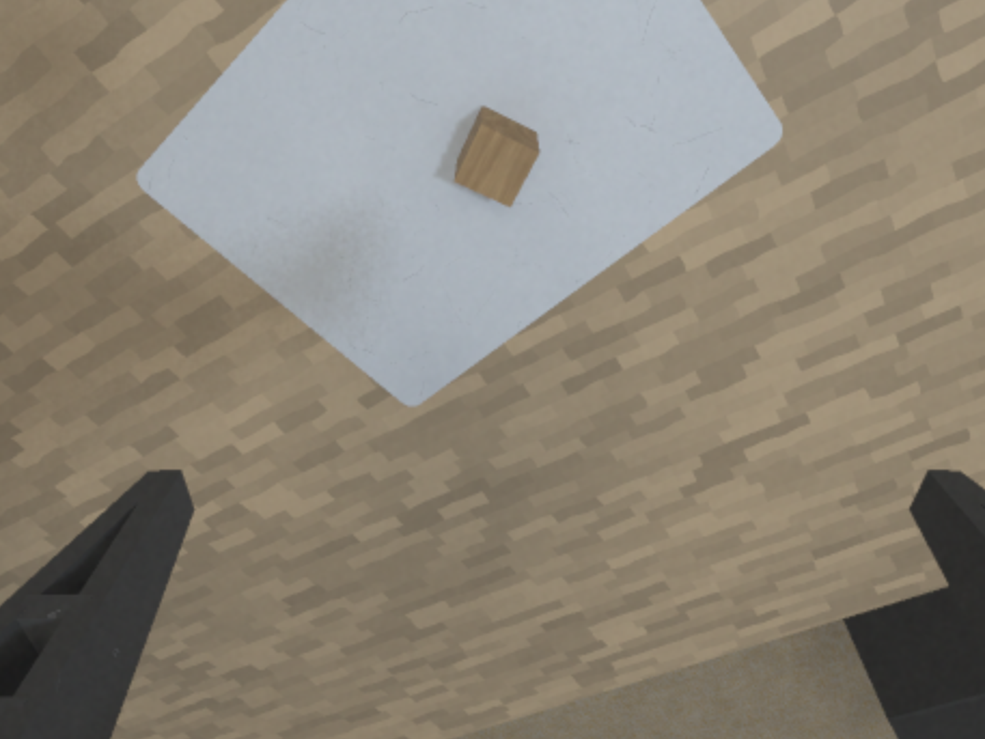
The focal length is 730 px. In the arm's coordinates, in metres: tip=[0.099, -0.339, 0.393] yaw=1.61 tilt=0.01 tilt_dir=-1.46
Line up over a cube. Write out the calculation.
Cube: pixel (496, 156)
Spot straight below the gripper: (514, 31)
Gap right in the picture: about -0.009 m
Gap up in the picture: about -0.054 m
Picture right, in the arm's axes = (cos(yaw), sin(yaw)) = (cos(1.61), sin(1.61)) = (-0.039, 0.999)
Picture up, in the arm's axes = (-sin(yaw), cos(yaw)) = (-0.999, -0.039)
Move = gap right * picture right + gap up * picture up = -0.009 * (-0.039, 0.999) + (-0.054) * (-0.999, -0.039) = (0.054, -0.007) m
New position = tip + move = (0.099, -0.339) + (0.054, -0.007) = (0.153, -0.346) m
Length of the move = sqrt(0.054^2 + (-0.007)^2) = 0.054 m
Lined up before moving (within 0.02 m)? 0.054 >= 0.02, so no
